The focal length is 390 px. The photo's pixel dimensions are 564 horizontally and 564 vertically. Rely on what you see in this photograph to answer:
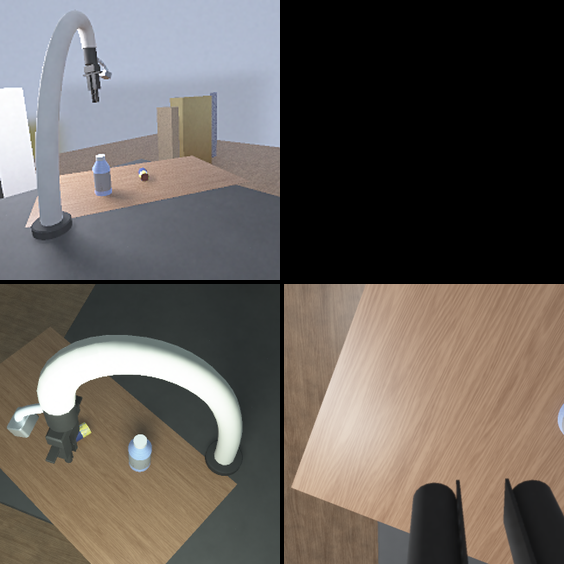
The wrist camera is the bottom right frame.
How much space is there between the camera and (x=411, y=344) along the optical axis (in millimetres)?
377

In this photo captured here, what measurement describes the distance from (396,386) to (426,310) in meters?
0.079

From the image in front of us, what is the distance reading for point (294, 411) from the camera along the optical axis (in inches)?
52.69

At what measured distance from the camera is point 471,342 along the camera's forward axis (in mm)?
374

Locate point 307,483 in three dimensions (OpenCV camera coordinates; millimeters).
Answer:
(-129, 66, 437)

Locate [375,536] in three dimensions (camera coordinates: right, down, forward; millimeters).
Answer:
(-186, 432, 1512)

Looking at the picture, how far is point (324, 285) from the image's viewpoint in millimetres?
1189

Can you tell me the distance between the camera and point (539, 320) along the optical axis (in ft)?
1.196

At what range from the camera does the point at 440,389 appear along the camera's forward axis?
0.392 metres

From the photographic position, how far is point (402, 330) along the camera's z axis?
37.3cm

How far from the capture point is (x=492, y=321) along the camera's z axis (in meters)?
0.367

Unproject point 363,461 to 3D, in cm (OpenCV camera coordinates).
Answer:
(-6.5, 4.0, 42.4)

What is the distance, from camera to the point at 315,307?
1.213m
